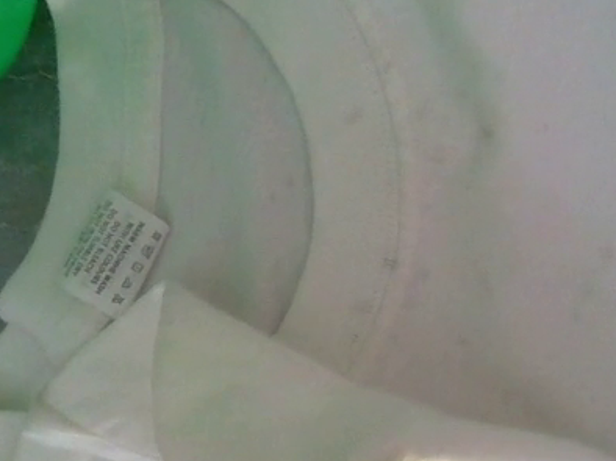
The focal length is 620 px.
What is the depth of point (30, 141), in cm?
17.4
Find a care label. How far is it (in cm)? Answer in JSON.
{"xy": [118, 247], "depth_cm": 17.5}
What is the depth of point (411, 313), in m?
0.166
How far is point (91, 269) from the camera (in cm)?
17.6
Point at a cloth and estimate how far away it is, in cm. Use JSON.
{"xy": [433, 138], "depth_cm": 15.5}
